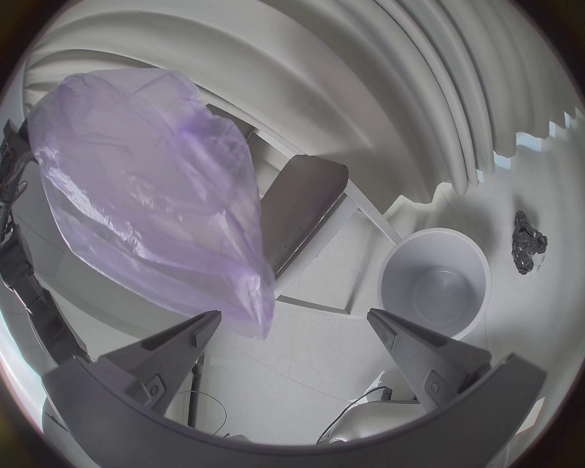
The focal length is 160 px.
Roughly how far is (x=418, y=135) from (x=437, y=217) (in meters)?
0.299

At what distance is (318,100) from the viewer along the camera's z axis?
0.321 metres

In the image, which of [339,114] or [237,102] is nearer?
[237,102]

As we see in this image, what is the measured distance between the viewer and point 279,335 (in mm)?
829

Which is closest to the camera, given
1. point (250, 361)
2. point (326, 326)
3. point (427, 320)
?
point (427, 320)

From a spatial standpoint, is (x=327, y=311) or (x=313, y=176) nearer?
(x=313, y=176)

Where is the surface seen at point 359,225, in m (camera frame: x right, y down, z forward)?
(0.320, -0.051, 0.707)

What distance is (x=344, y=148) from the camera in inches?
16.06

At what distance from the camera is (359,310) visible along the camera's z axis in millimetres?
540

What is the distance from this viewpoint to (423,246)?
300mm

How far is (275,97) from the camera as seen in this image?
0.302m

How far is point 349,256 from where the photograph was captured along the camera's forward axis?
0.687 meters

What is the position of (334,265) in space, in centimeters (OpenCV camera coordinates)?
(20.3, 14.5, 73.7)

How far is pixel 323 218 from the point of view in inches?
11.41

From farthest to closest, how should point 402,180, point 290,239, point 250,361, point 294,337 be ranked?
point 250,361, point 294,337, point 402,180, point 290,239

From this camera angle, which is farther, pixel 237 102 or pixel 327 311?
pixel 327 311

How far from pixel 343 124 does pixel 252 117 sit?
0.865ft

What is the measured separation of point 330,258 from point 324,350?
17.00 inches

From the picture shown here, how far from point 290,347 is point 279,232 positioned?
2.350 feet

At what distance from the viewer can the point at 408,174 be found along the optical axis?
1.287 ft

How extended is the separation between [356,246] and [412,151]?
448 millimetres

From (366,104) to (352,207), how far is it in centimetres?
24.2

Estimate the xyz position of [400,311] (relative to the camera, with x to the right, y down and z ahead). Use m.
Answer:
(0.275, 0.191, 0.327)
